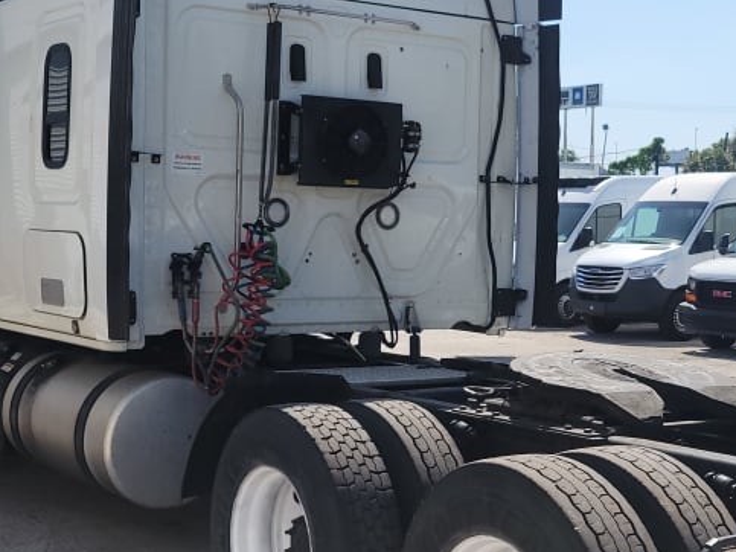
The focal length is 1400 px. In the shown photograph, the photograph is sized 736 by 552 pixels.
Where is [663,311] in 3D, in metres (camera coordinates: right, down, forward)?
(4.31, 0.52, 20.17)

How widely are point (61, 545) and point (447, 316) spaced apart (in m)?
2.31

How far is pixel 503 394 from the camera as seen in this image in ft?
18.9

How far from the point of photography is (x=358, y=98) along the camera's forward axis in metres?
7.12

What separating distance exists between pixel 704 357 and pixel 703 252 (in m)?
3.72

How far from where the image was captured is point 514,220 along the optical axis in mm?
7709

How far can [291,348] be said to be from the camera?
734cm

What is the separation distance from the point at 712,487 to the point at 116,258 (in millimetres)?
3060

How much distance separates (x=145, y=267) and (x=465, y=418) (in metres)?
1.89

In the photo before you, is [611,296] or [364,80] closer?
[364,80]

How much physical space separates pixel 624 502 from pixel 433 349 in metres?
12.1

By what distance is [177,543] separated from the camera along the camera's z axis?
742cm

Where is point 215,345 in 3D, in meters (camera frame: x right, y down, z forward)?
(-0.70, 0.33, 6.69)

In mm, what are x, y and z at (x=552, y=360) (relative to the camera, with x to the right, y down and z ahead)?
(763, 350, 5756)

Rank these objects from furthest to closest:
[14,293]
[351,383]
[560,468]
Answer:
1. [14,293]
2. [351,383]
3. [560,468]

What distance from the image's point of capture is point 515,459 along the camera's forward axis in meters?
4.11

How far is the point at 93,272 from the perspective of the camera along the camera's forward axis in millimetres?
6518

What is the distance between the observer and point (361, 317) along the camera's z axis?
7235 millimetres

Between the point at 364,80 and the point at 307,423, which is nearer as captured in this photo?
the point at 307,423

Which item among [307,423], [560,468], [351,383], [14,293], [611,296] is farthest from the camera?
[611,296]

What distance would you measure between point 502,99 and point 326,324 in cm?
158

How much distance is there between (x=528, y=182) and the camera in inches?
303

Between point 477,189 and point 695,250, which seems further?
point 695,250
